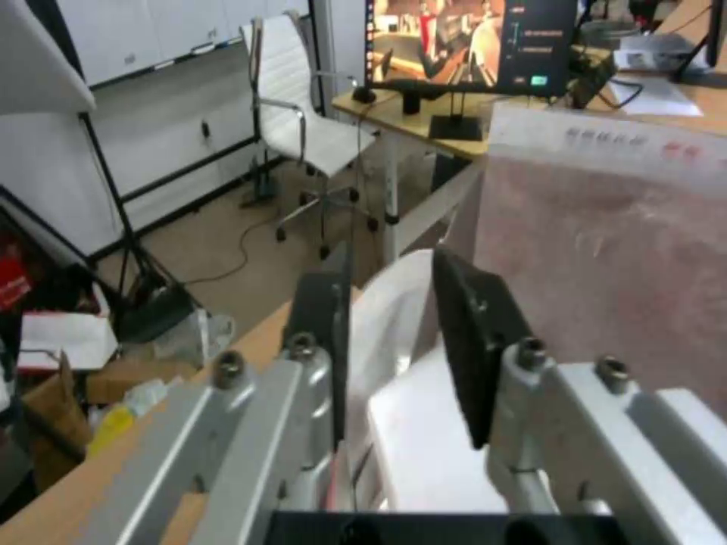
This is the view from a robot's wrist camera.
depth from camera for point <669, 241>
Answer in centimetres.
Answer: About 31.4 centimetres from the camera.
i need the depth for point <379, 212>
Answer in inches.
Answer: It's 102.4 inches away.
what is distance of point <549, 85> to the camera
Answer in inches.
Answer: I'd say 44.5 inches.
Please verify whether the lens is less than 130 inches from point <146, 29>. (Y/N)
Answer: Y
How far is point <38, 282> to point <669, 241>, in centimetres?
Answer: 273.5 centimetres
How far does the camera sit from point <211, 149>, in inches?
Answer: Close to 110.9 inches.
